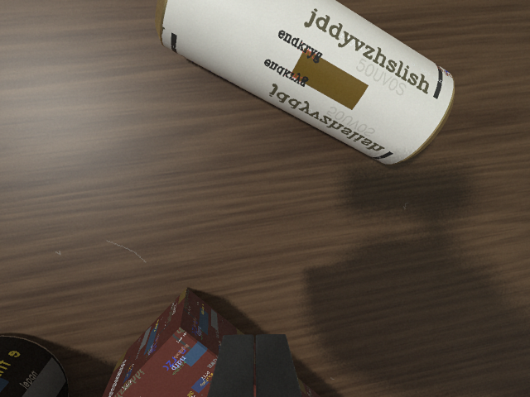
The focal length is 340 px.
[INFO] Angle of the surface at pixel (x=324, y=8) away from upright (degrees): 62
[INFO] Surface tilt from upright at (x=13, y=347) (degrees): 0
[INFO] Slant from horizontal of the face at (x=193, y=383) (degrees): 0
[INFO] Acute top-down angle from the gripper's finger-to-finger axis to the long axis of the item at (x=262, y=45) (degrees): 26
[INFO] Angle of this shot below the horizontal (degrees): 78
